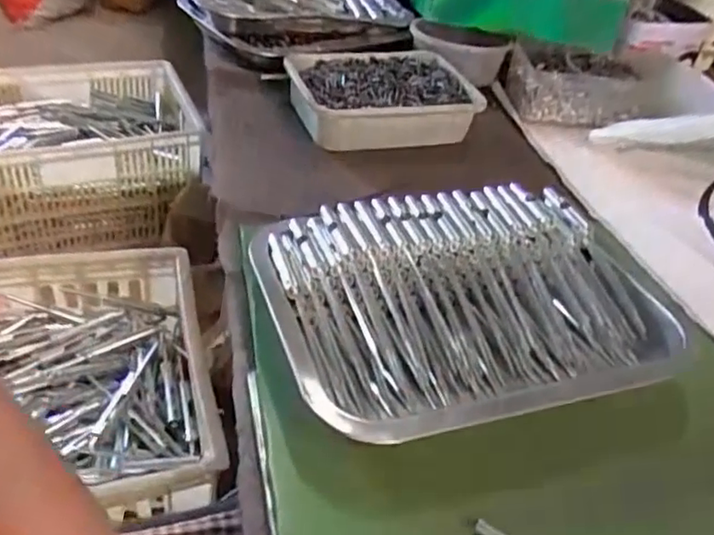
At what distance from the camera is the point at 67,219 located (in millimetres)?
1163

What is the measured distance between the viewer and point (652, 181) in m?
0.621

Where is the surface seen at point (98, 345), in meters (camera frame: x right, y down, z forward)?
(-0.331, 0.101, 0.811)

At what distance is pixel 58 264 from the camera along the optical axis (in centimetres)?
81.8

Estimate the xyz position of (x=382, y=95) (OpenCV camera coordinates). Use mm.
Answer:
(24, -162, 618)

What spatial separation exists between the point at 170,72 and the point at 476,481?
121.6 centimetres

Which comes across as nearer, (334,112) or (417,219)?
(417,219)

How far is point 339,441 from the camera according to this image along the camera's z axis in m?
0.355

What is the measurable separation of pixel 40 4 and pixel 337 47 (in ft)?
5.319

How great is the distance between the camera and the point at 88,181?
113.2 centimetres

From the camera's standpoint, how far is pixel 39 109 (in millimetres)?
1215

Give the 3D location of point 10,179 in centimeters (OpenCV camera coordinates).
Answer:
(-57.2, -14.4, 105.1)

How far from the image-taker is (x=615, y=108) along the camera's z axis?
27.00 inches

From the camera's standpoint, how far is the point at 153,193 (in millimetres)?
1216

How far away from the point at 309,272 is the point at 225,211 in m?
0.138

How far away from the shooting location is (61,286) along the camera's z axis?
825 mm

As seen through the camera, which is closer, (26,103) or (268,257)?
(268,257)

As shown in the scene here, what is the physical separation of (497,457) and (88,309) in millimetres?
666

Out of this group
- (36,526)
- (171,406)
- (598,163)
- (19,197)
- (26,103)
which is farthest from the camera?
(26,103)

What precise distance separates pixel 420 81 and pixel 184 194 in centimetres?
68.5

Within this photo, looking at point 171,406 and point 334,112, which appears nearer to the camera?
point 334,112

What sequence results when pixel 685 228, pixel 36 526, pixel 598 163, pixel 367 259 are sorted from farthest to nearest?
pixel 598 163
pixel 685 228
pixel 367 259
pixel 36 526

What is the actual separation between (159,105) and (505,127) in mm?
866
